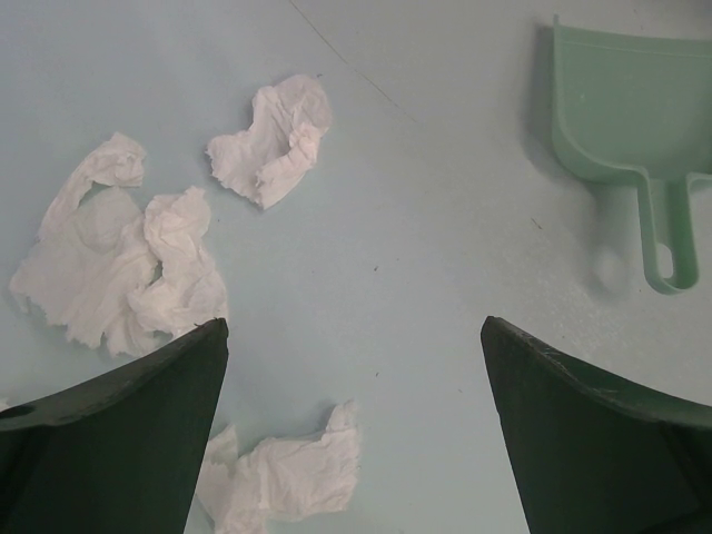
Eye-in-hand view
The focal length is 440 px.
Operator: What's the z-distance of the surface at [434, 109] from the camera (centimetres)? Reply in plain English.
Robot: That's 31.7 cm.
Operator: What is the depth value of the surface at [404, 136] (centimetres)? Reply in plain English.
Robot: 31.4 cm.
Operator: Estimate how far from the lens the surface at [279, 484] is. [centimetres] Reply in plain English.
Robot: The camera is 27.7 cm from the surface at [279, 484].
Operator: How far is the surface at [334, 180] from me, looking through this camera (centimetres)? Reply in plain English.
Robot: Its depth is about 31.0 cm.
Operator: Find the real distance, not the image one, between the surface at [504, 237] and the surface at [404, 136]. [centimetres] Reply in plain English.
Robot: I get 10.2 cm.
